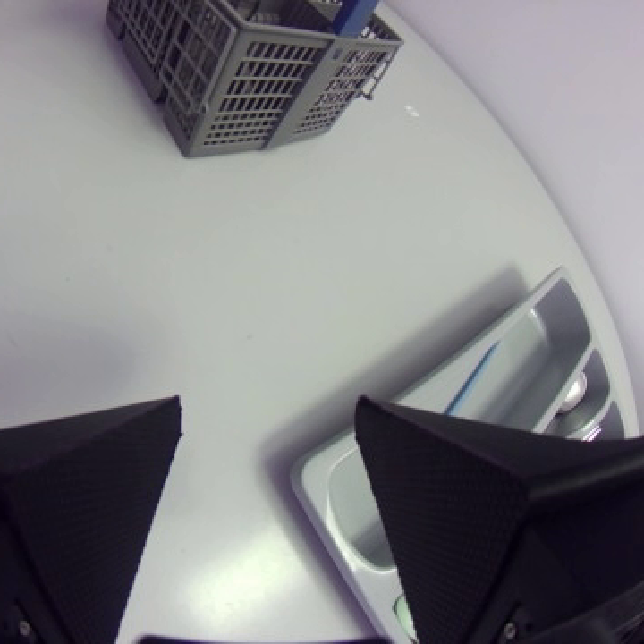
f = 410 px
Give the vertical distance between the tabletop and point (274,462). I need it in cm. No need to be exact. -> 0 cm.
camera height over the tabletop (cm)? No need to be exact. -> 22 cm.
